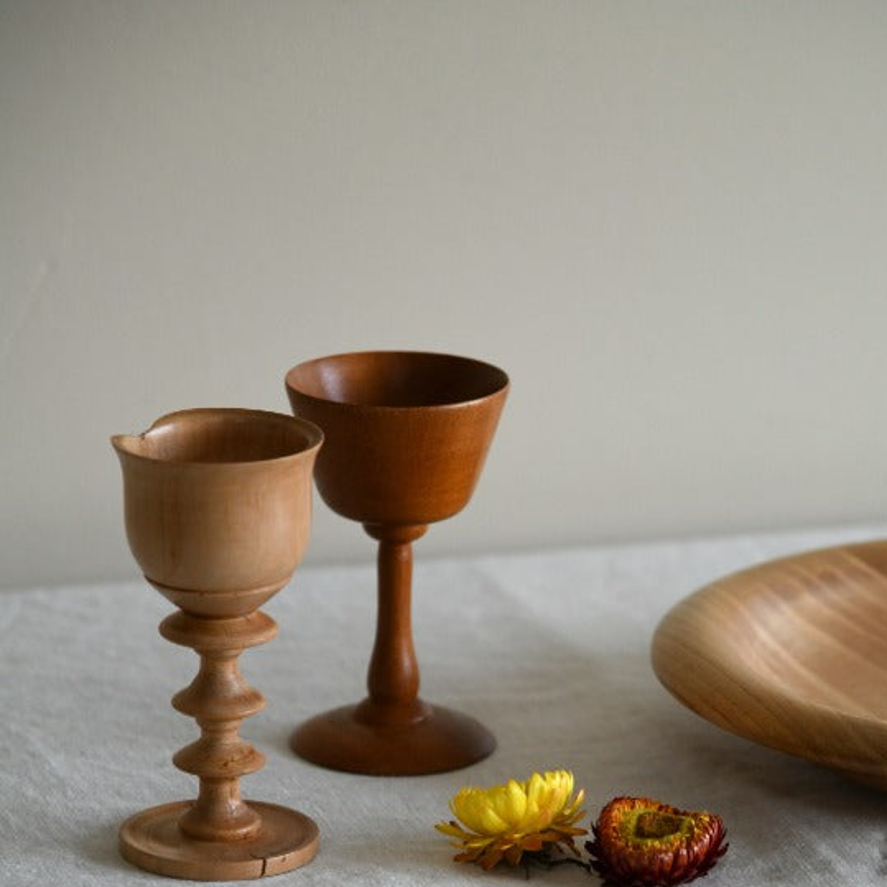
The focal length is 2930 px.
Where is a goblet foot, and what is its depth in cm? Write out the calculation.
Pixel: (394, 739)
Edges: (292, 738), (494, 739)
Size in pixels = √((494 - 292)² + (739 - 738)²) = 202 px
Actual size ≈ 5.8 cm
Distance from the camera = focal length · actual size / size in pixels = 2930 · 5.8 / 202 = 84.1 cm
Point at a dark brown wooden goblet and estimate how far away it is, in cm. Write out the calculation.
Pixel: (395, 501)
Edges: (392, 775), (402, 352)
Size in pixels = √((402 - 392)² + (775 - 352)²) = 423 px
Actual size ≈ 11.8 cm
Distance from the camera = focal length · actual size / size in pixels = 2930 · 11.8 / 423 = 81.7 cm
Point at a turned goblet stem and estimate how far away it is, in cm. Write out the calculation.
Pixel: (219, 721)
Edges: (216, 617), (221, 840)
Size in pixels = √((221 - 216)² + (840 - 617)²) = 223 px
Actual size ≈ 5.7 cm
Distance from the camera = focal length · actual size / size in pixels = 2930 · 5.7 / 223 = 74.9 cm
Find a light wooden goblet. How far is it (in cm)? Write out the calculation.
Pixel: (219, 589)
Edges: (219, 408), (219, 877)
Size in pixels = 877 - 408 = 469 px
Actual size ≈ 11.8 cm
Distance from the camera = focal length · actual size / size in pixels = 2930 · 11.8 / 469 = 73.7 cm
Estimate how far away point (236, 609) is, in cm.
72.9
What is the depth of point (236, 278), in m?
1.028
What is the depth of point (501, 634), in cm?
94.9
